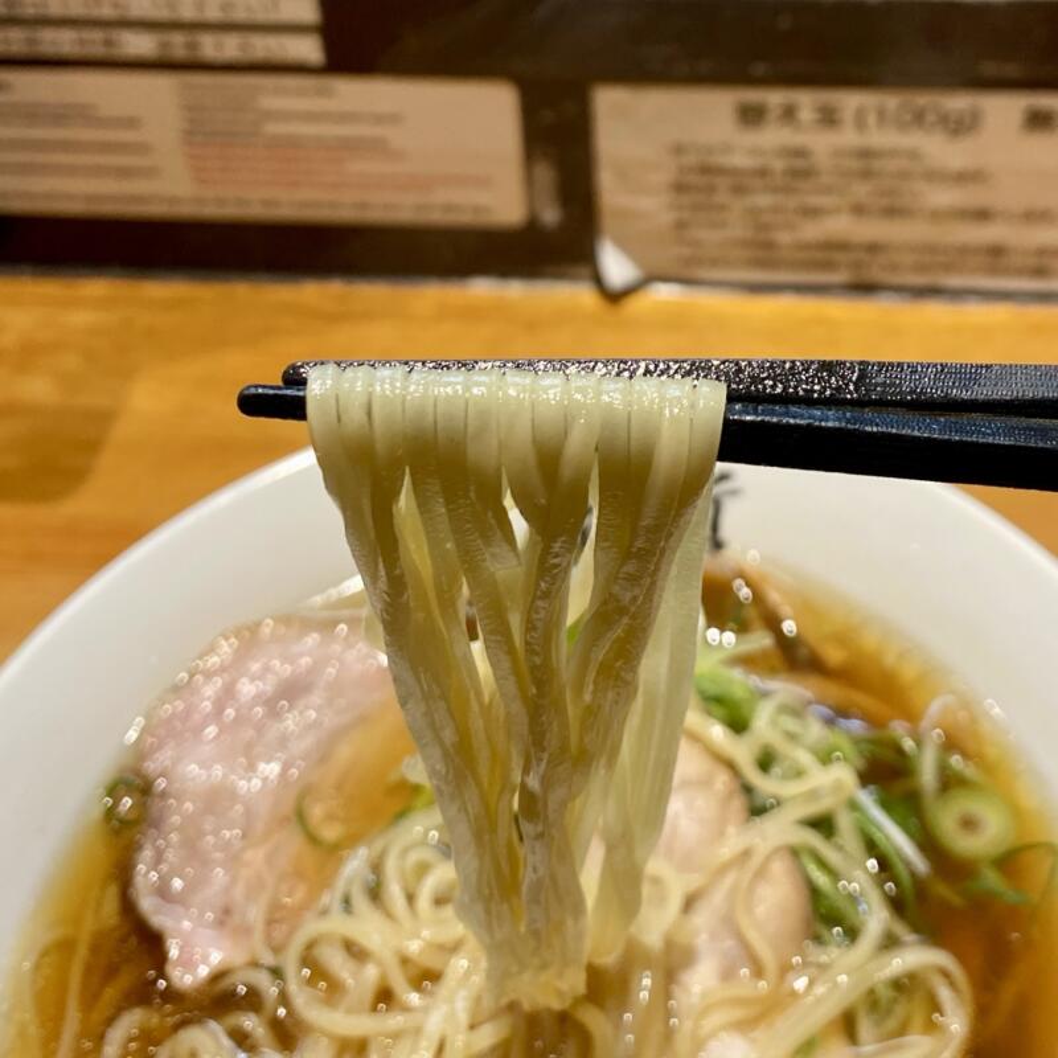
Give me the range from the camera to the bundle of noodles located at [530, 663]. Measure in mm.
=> 260 millimeters
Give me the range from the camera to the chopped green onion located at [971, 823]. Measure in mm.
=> 339 millimeters
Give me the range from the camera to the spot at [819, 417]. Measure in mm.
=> 243 millimeters
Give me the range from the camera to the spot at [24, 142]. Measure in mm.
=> 432 millimeters
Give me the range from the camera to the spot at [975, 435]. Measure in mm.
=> 239 millimeters
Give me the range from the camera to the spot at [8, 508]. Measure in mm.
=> 409 millimeters
